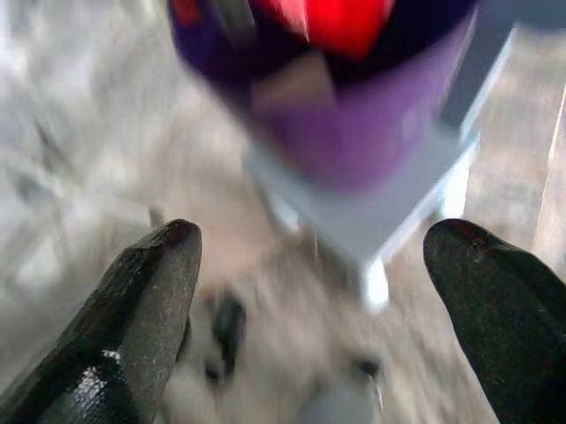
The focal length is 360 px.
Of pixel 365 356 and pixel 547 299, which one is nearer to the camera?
pixel 547 299

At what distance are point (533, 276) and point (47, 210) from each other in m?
1.206

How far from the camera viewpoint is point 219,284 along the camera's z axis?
83.1 cm

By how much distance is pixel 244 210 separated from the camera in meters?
0.868

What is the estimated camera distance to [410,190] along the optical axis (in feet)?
1.647

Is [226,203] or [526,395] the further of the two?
[226,203]

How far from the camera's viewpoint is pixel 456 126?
50.1 centimetres

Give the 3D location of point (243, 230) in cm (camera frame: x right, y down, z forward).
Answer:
(-9.5, 5.8, 85.4)

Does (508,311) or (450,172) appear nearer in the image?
(508,311)

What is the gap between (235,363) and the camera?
75.5 centimetres

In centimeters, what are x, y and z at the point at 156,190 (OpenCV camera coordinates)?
(-33.3, -4.3, 94.5)

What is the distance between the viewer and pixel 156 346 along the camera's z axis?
0.069 metres

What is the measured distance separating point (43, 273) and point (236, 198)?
568 mm

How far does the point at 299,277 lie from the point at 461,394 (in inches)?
14.21

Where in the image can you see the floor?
(80, 132)

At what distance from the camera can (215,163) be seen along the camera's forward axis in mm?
926

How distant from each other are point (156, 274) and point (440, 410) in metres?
0.715

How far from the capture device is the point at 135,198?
956 millimetres
